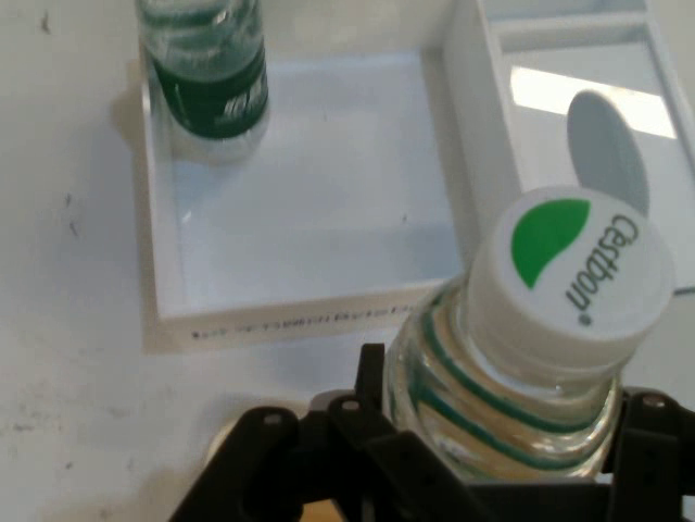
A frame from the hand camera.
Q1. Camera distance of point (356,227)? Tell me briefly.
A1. Depth: 423mm.

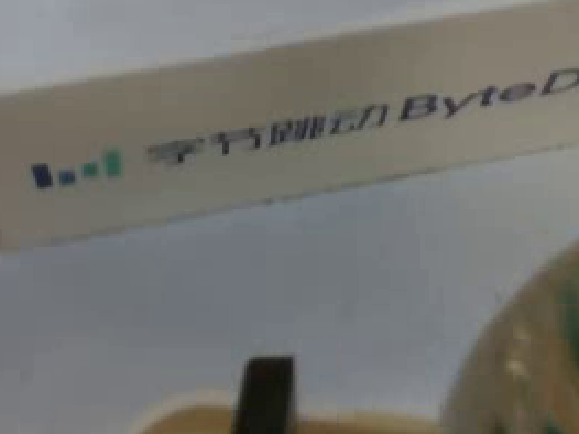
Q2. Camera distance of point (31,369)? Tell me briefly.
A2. Depth: 299mm.

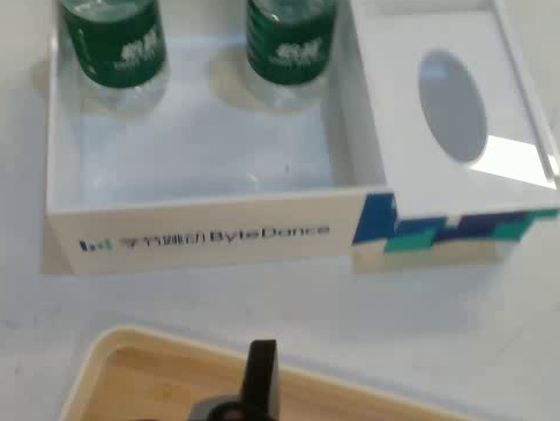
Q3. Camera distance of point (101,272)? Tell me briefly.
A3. Depth: 457mm.

